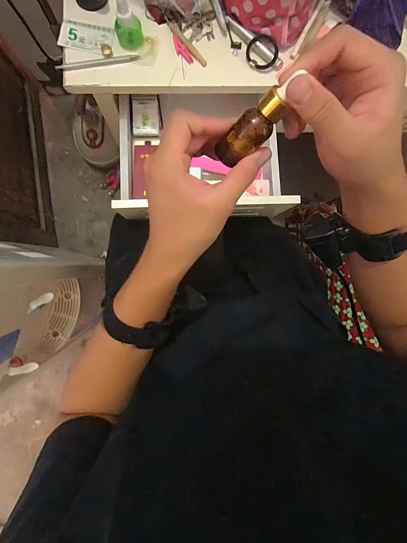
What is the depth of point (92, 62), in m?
0.469
